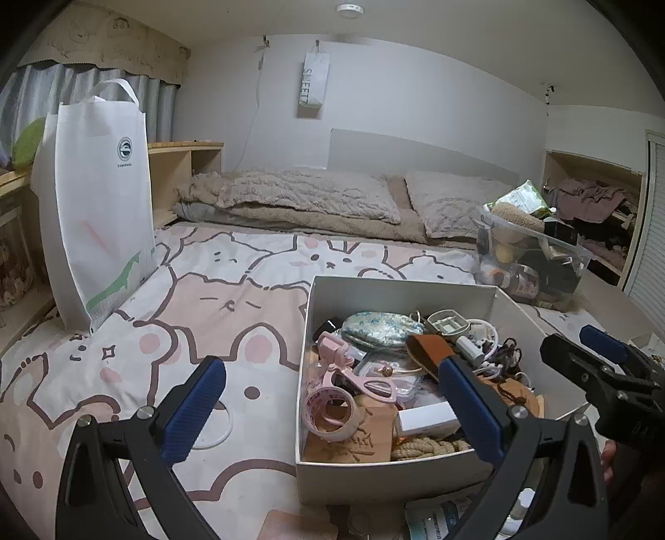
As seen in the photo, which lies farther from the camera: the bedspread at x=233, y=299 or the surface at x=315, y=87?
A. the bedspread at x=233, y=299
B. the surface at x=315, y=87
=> B
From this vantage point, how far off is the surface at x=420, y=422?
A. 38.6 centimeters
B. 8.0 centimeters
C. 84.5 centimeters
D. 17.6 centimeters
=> D
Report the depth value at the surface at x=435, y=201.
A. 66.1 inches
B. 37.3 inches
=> B
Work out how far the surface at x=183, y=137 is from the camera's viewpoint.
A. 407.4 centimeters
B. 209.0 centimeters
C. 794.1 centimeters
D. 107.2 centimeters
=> D
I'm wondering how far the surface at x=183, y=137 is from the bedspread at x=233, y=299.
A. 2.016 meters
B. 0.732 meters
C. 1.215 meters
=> C
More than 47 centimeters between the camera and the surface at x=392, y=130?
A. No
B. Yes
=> B
